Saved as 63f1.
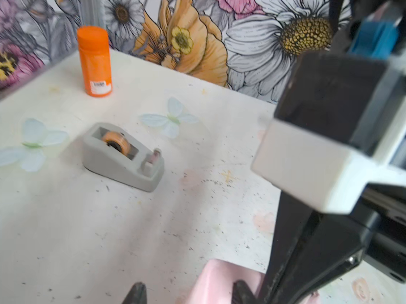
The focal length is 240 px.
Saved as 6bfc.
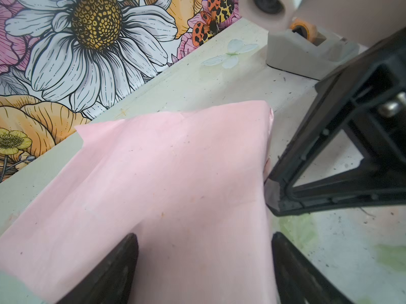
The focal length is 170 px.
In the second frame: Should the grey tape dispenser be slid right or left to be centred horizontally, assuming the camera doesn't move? left
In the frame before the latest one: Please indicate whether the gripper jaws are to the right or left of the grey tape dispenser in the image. right
